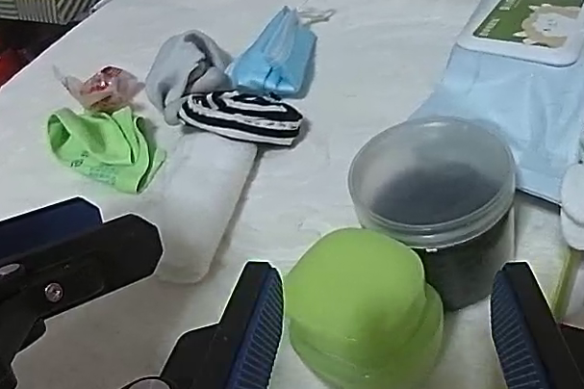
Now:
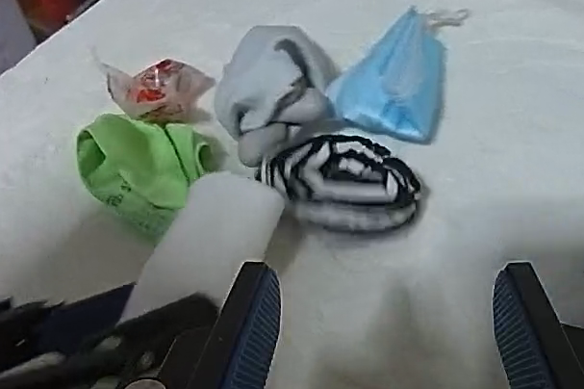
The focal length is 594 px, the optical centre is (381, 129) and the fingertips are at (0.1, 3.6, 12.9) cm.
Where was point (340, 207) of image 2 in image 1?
[236, 135]
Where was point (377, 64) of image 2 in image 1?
[260, 46]
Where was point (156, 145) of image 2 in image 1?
[105, 128]
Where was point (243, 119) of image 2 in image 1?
[166, 96]
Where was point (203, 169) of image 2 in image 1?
[141, 134]
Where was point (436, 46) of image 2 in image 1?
[308, 34]
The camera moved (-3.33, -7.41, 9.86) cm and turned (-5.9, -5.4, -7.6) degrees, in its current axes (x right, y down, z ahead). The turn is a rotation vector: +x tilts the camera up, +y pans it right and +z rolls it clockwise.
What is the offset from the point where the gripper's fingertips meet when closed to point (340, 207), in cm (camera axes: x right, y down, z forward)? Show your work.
In image 1: (236, 135)
Lens distortion: small
Without the rotation = (236, 135) rotated by (5.9, 5.4, 7.6) degrees = (298, 59)
Parallax in y = 59 − 207 = -148 px
Pixels from centre = 59 − 129 = -70 px
Depth = (focal length × move down − pixels from centre × move ahead) ÷ parallax = (594 × (-7.41) − (-70) × 9.86) ÷ (-148) = (-4401.54 − (-690.2)) ÷ (-148) = -3711.34 ÷ (-148) = 25.1 cm
Right of the camera = (x − centre x) × depth ÷ focal length = (340 − 381) × 25.1 ÷ 594 = -1.7 cm
Down from the camera = (y − centre y) × depth ÷ focal length = (207 − 129) × 25.1 ÷ 594 = 3.3 cm
Offset = (right, down, depth) − fingertips = (-1.7, 3.3, 25.1) − (0.1, 3.6, 12.9) = (-1.8, -0.3, 12.2) cm
Between the fingers? no
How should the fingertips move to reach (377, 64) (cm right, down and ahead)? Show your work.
In image 1: (260, 46)
Lens distortion: small
Without the rotation = (260, 46) rotated by (5.9, 5.4, 7.6) degrees = (331, -28)
Parallax in y = -28 − 64 = -92 px
Pixels from centre = -28 − 129 = -157 px
Depth = (focal length × move down − pixels from centre × move ahead) ÷ parallax = (594 × (-7.41) − (-157) × 9.86) ÷ (-92) = (-4401.54 − (-1548.02)) ÷ (-92) = -2853.52 ÷ (-92) = 31.0 cm
Right of the camera = (x − centre x) × depth ÷ focal length = (377 − 381) × 31.0 ÷ 594 = -0.2 cm
Down from the camera = (y − centre y) × depth ÷ focal length = (64 − 129) × 31.0 ÷ 594 = -3.4 cm
Offset = (right, down, depth) − fingertips = (-0.2, -3.4, 31.0) − (0.1, 3.6, 12.9) = (-0.3, -7.0, 18.1) cm
Between the fingers? no
